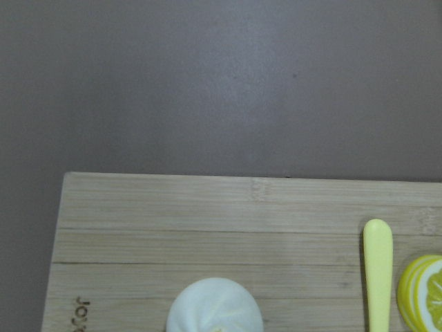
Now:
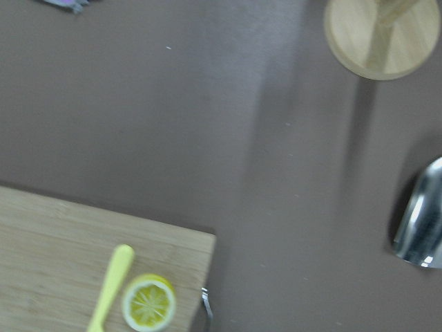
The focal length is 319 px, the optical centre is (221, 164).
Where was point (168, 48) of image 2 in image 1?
out of view
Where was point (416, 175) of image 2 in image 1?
out of view
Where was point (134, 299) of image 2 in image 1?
[429, 299]
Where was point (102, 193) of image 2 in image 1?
[298, 161]
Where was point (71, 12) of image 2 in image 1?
out of view
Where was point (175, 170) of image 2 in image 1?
[381, 114]
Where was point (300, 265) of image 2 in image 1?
out of view
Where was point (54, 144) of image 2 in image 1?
[211, 107]
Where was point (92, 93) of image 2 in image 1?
[245, 37]
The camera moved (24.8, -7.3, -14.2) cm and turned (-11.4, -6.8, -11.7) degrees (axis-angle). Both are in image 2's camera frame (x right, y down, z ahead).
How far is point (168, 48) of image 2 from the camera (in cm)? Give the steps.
In image 1: out of view, so can't triangulate
Estimated depth ≈ 41.2 cm
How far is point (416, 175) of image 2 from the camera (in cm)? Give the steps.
In image 1: out of view, so can't triangulate
Estimated depth ≈ 40.8 cm
